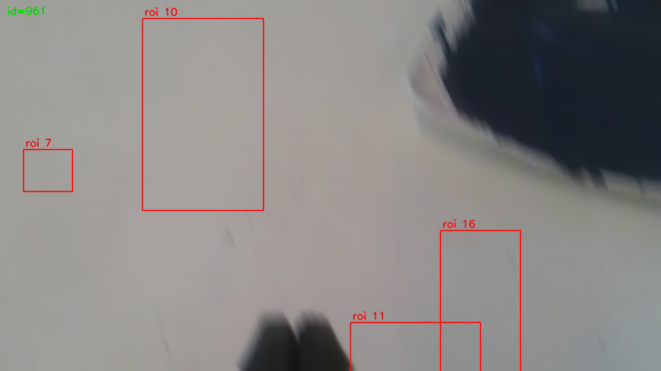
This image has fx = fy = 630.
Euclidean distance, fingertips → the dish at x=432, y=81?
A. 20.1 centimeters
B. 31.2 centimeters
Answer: B
